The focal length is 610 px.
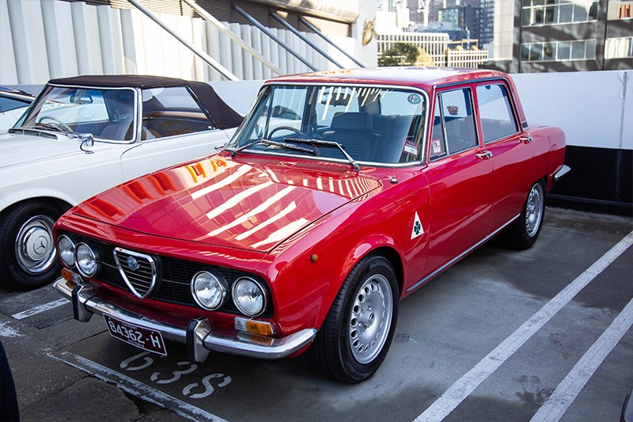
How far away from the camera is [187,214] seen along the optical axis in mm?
3430

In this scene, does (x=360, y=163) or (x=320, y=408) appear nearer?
(x=320, y=408)

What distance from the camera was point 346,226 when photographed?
10.7ft

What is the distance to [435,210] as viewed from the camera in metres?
4.11

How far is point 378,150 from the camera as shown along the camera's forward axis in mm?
4086

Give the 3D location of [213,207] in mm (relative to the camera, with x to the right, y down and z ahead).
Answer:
(-595, -18, 3490)

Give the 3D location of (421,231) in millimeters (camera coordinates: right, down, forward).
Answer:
(685, 134, 3959)

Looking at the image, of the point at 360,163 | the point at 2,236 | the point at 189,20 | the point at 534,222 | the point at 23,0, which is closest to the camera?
the point at 360,163

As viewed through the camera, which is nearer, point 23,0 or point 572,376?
point 572,376

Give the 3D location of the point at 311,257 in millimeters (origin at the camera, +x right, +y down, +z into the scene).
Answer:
(-26, 233, 3020)

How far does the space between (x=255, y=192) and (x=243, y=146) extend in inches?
37.6

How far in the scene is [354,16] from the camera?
26.5 meters

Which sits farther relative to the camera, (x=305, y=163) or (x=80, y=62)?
(x=80, y=62)

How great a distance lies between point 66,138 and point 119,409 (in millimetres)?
3076

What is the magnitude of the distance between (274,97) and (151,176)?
1.14m

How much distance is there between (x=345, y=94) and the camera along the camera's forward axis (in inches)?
172

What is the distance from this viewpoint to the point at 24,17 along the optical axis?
37.0 ft

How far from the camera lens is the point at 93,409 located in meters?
3.33

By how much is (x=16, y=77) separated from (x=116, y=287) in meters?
9.45

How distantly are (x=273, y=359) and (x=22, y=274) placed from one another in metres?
3.06

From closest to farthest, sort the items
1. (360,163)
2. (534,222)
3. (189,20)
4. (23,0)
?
(360,163)
(534,222)
(23,0)
(189,20)

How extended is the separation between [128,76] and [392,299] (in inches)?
163

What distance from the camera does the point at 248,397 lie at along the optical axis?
344 centimetres
